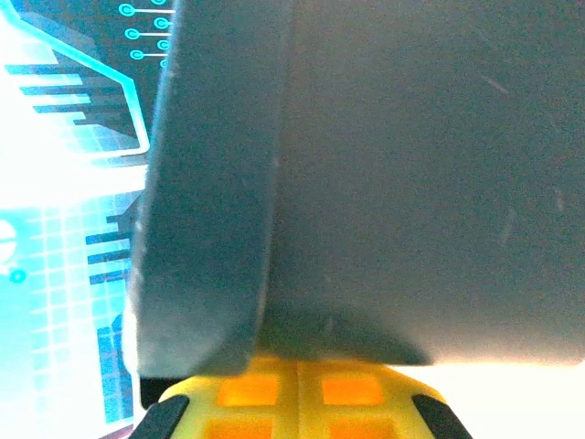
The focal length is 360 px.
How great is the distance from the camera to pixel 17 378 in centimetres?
64.2

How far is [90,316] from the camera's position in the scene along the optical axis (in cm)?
70.0

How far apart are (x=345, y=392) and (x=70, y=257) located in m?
0.805

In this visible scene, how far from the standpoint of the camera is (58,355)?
66.8cm

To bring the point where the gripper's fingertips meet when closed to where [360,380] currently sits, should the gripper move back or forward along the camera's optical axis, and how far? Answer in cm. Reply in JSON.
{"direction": "back", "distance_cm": 2.3}

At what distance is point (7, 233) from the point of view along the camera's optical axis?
711mm

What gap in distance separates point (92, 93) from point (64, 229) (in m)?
0.325

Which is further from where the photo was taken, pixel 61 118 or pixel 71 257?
pixel 71 257

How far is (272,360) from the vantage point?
0.075 metres

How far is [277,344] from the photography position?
70mm

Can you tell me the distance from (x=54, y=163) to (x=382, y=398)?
81.5 centimetres

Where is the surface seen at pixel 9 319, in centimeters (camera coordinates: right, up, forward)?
(-53.6, -18.2, 66.8)

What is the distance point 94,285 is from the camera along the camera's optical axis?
0.719m

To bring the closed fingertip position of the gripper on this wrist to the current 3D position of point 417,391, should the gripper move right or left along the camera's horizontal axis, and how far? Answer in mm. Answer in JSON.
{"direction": "right", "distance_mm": 21}

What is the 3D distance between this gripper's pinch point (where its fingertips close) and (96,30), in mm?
528

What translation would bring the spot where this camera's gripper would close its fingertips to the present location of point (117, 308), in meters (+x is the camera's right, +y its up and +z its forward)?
(-0.357, -0.137, 0.623)

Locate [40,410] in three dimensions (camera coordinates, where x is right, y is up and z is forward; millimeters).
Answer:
(-454, -335, 635)

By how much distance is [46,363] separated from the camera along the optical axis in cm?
65.9

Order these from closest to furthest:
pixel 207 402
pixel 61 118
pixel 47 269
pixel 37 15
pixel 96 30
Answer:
pixel 207 402 < pixel 37 15 < pixel 96 30 < pixel 61 118 < pixel 47 269

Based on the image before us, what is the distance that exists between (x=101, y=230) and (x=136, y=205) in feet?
0.290

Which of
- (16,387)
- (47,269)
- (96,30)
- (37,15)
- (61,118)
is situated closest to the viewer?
(37,15)

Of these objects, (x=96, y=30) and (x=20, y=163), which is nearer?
(x=96, y=30)

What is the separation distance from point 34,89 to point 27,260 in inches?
14.13

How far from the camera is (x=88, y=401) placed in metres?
0.656

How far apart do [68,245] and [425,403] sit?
82.9cm

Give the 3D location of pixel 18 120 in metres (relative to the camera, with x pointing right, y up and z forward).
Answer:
(-0.443, 0.166, 0.570)

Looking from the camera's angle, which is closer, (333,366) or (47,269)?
(333,366)
